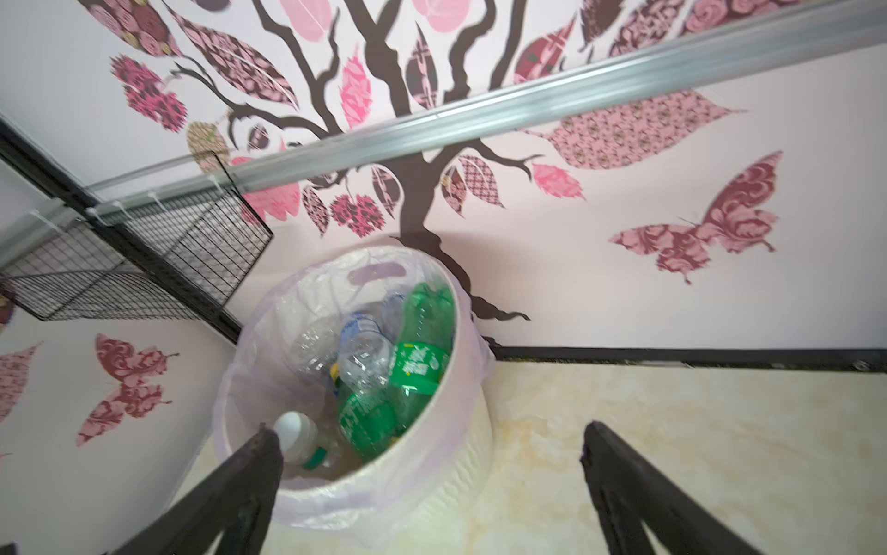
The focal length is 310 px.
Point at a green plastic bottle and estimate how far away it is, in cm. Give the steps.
Position in the image: (367, 422)
Endpoints: (338, 419), (385, 394)
Size in pixels = sqrt((385 - 338)**2 + (419 - 394)**2) = 53 px
Physical size ~ 5.6 cm
Distance from the camera = focal length * physical size / size in pixels = 310 * 5.6 / 53 = 32.8 cm
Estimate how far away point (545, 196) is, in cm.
40.1
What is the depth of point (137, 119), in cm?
42.2
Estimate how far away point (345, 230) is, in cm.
50.8
